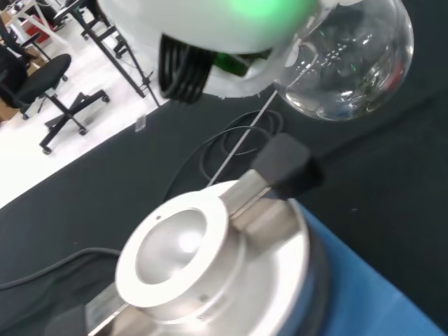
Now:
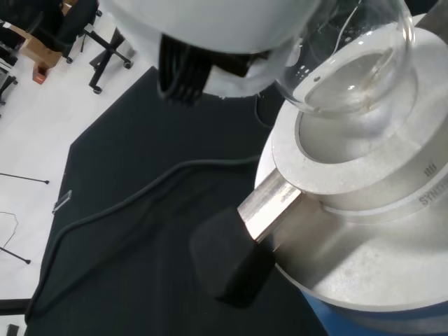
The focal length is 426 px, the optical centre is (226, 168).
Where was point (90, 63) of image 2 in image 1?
[45, 124]
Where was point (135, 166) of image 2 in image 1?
[48, 244]
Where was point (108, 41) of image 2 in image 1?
[68, 106]
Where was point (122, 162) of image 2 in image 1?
[38, 239]
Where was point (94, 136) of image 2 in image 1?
[20, 208]
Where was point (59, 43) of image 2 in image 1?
[18, 102]
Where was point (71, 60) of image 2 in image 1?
[27, 117]
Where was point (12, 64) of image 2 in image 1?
out of view
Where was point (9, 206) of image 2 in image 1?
out of view
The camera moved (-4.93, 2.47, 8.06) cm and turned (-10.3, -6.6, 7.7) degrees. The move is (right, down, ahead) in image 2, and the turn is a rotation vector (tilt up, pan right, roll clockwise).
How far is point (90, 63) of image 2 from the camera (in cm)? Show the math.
Same point in image 1: (45, 124)
Lens distortion: small
Corrected for the turn = (45, 124) rotated by (10.3, 6.6, -7.7) degrees = (87, 70)
Disparity in y = 70 − 63 = 7 px, too small to triangulate
Depth ≈ 383.2 cm
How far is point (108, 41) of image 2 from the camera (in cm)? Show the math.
Same point in image 1: (68, 106)
Lens distortion: small
Corrected for the turn = (68, 106) rotated by (10.3, 6.6, -7.7) degrees = (105, 48)
Disparity in y = 48 − 41 = 7 px, too small to triangulate
Depth ≈ 362.4 cm
